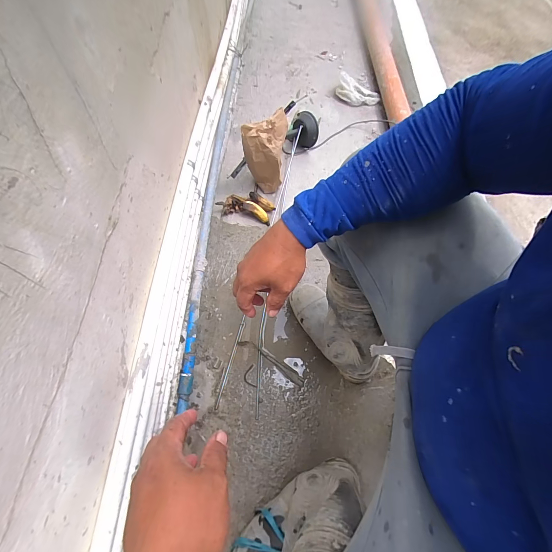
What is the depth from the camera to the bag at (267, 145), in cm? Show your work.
Opposite edges: (275, 111), (275, 193)
Physical span across the line of sight ~ 25.1 cm
Span in the image = 193 - 111 = 82 px
Focal length ~ 290 px
Distance = focal length * physical span / span in the image = 290 * 25.1 / 82 = 88.8 cm
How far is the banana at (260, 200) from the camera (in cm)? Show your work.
Opposite edges: (249, 192), (274, 210)
Physical span across the line of sight ~ 9.8 cm
Span in the image = sqrt((274 - 249)**2 + (210 - 192)**2) = 31 px
Distance = focal length * physical span / span in the image = 290 * 9.8 / 31 = 91.7 cm
